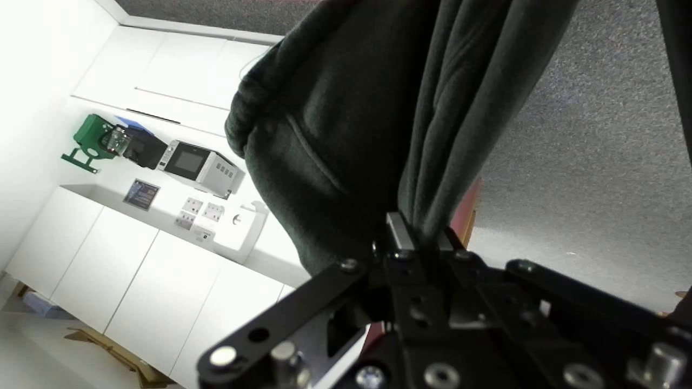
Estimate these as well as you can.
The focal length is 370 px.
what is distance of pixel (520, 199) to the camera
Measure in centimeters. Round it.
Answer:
353
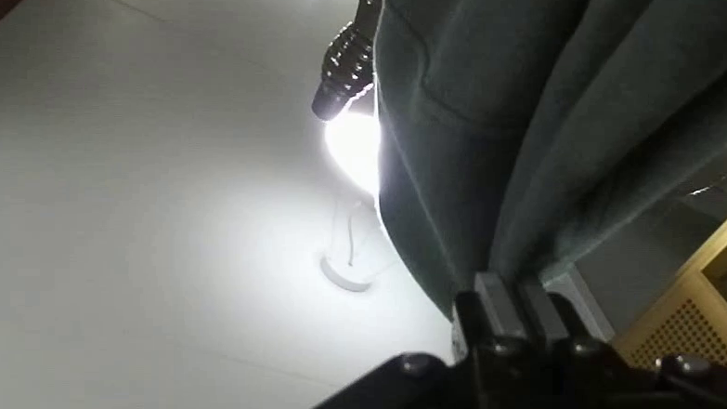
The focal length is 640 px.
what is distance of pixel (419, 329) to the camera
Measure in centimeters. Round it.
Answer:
218
